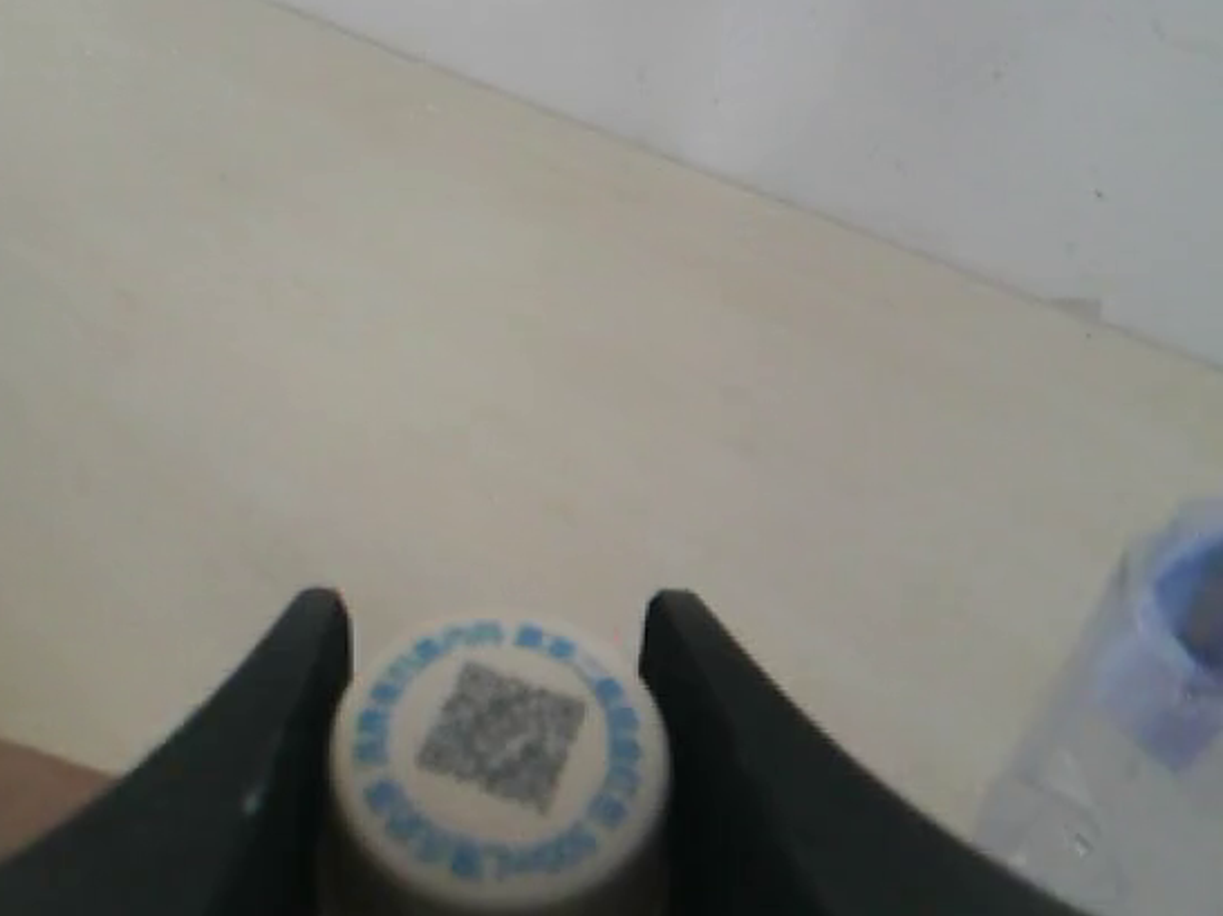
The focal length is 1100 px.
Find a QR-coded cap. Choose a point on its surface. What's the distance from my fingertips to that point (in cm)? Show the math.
Where the fingertips would meet: at (498, 669), depth ≈ 12.0 cm
QR-coded cap: at (500, 746), depth ≈ 9.2 cm
Forward = object depth - fingertip depth = 9.2 - 12.0 = -2.8 cm
Right of the fingertips ≈ 0.0 cm
Down from the fingertips ≈ -0.1 cm
Total distance = sqrt(forward^2 + right^2 + down^2) = sqrt((-2.8)^2 + 0.0^2 + (-0.1)^2) = 2.8 cm
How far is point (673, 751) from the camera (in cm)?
10.1
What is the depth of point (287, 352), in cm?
54.0
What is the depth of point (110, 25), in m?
0.835
